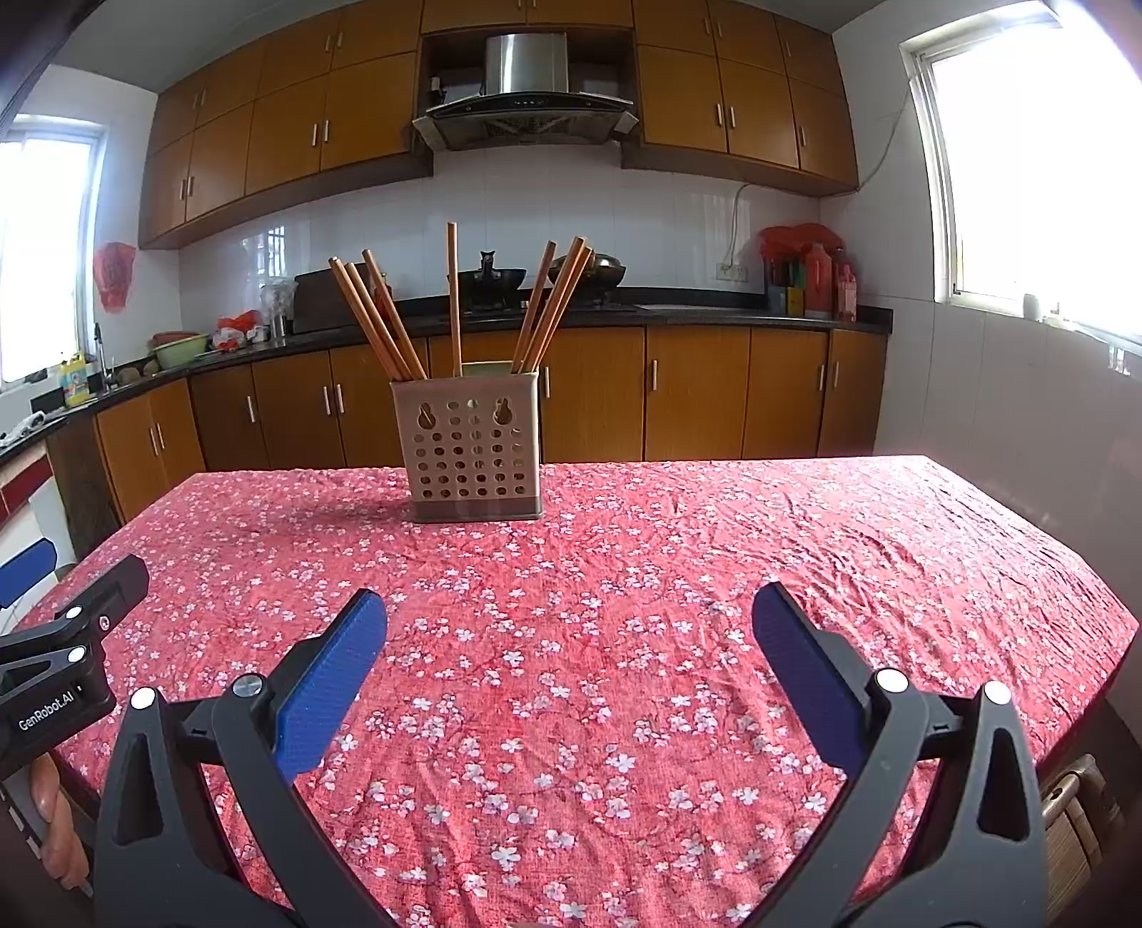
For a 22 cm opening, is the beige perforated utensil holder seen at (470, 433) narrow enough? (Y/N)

Y.

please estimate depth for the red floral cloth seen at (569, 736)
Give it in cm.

19.9

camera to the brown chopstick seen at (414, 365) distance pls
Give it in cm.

35.2

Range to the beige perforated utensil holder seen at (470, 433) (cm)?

38.5

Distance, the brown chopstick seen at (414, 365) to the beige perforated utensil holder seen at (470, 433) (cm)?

7.8

